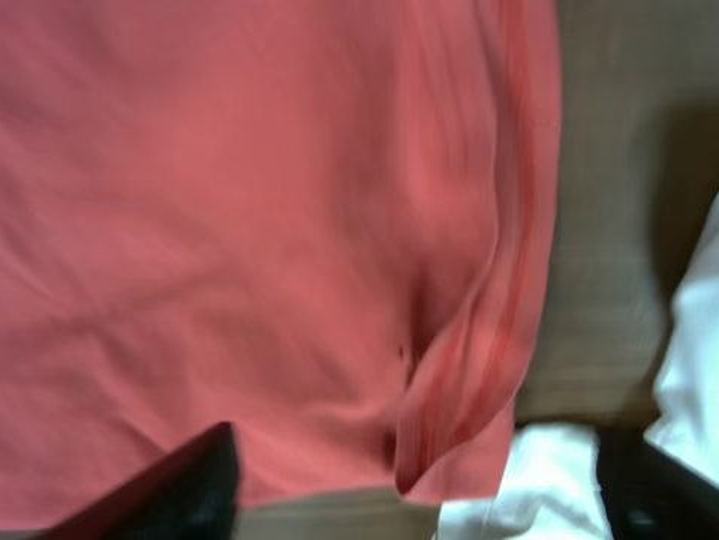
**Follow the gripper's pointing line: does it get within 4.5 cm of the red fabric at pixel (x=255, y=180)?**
No

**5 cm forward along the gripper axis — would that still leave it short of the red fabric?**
Yes

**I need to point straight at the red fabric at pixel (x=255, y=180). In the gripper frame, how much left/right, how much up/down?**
Left 5.2 cm and up 3.5 cm

